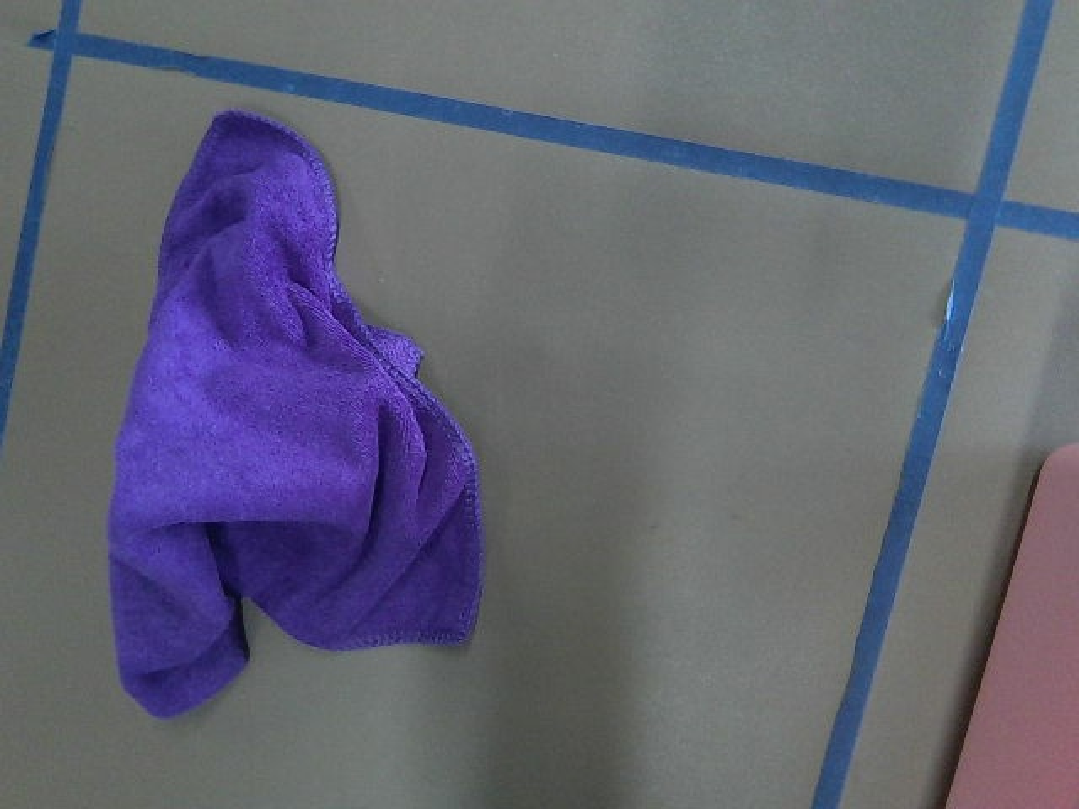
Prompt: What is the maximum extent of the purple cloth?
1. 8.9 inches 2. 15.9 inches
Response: 1

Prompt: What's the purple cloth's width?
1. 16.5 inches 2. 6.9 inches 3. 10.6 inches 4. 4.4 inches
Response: 4

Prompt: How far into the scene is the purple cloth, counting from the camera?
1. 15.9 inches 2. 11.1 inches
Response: 2

